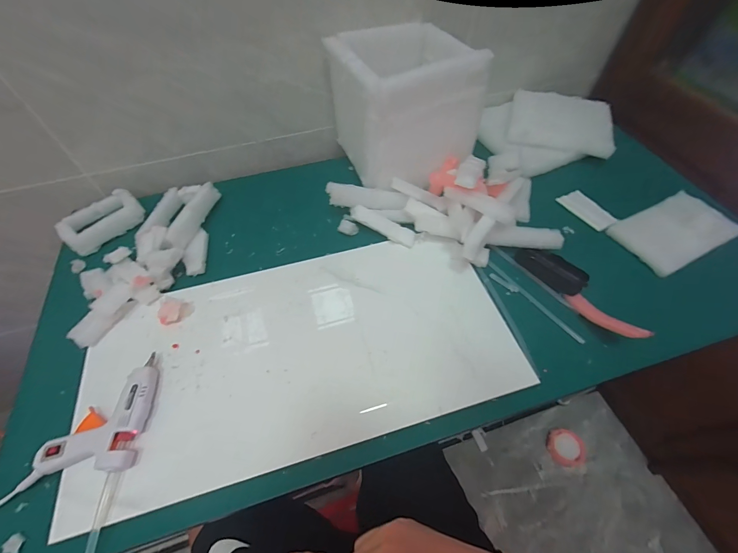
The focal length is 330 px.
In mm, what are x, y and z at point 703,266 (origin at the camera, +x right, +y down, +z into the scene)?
(541, -17, 536)

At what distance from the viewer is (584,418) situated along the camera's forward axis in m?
1.133

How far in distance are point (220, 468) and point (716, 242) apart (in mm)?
846

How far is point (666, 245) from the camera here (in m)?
0.550

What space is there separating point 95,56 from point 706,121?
116.0 centimetres

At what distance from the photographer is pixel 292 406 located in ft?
1.423

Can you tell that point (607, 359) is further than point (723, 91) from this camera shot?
No

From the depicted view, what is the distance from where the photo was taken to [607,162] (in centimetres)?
70.0

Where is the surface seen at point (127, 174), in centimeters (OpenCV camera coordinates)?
(-47.1, -20.0, 64.6)

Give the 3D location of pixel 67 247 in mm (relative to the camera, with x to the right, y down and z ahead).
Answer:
(-537, -52, 590)

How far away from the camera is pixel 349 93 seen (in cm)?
55.3

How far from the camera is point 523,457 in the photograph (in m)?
1.065

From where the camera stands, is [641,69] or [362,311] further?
[641,69]

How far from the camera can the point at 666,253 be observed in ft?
1.790

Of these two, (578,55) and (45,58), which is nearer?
(45,58)

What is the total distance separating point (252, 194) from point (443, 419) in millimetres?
547

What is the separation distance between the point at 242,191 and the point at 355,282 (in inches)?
12.91

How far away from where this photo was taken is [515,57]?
73.5 cm

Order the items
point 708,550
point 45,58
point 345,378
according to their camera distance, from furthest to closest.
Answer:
point 708,550, point 45,58, point 345,378

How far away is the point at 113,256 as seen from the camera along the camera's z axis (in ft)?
1.836

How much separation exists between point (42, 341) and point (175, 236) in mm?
236

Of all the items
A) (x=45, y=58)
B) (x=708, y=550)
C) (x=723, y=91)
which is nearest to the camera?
(x=45, y=58)

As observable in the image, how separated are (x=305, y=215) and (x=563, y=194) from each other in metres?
0.516
